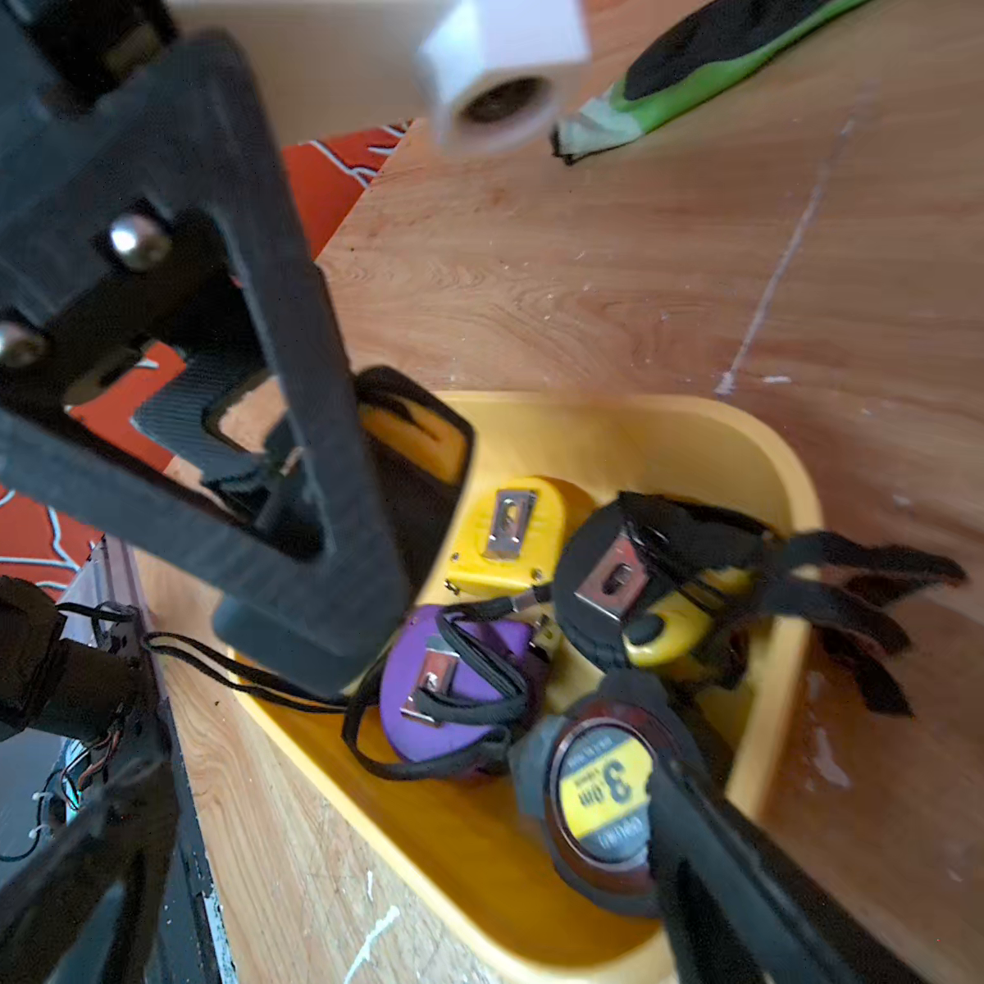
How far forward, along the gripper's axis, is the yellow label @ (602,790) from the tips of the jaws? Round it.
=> It's 4cm.
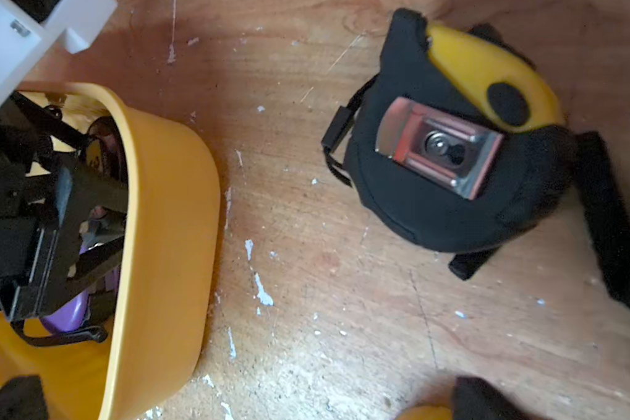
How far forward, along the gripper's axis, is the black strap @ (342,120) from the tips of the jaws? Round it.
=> It's 9cm.
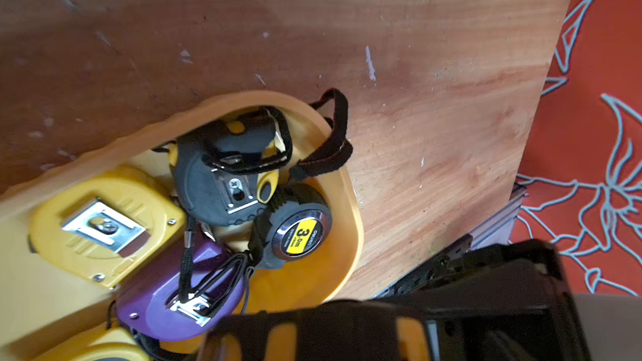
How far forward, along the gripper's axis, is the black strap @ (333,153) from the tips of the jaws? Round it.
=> It's 10cm.
